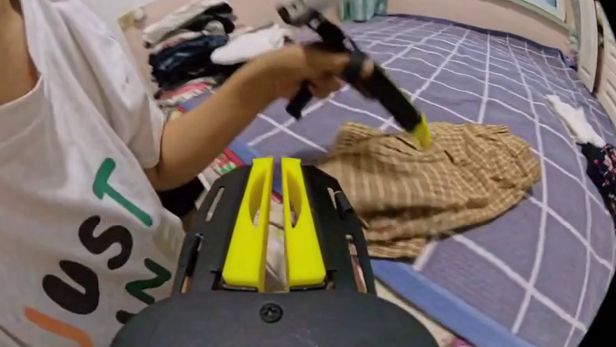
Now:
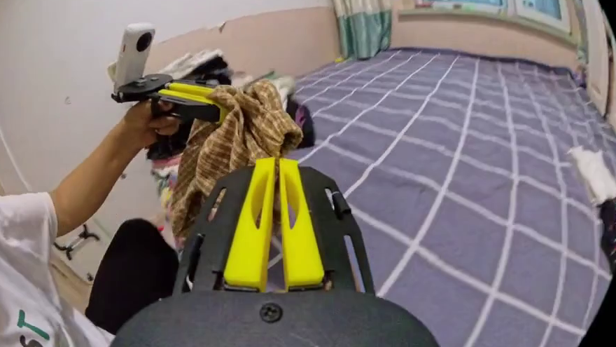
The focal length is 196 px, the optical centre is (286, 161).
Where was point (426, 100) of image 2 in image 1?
[409, 48]
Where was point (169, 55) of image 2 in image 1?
[175, 7]
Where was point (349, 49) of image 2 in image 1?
[346, 12]
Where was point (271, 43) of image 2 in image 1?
[271, 1]
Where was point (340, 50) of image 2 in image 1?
[337, 12]
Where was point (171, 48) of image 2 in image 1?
[177, 2]
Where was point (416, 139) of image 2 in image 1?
[394, 68]
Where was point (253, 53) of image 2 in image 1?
[254, 9]
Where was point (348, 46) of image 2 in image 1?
[345, 9]
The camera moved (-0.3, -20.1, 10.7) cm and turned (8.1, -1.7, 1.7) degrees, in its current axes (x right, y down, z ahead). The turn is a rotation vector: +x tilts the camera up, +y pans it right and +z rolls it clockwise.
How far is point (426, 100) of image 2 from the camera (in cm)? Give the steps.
In image 1: (409, 48)
Lens distortion: too large to triangulate
Depth by eye: about 74.7 cm
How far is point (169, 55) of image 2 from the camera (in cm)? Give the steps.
In image 1: (175, 7)
Lens distortion: too large to triangulate
Depth by eye: about 106.6 cm
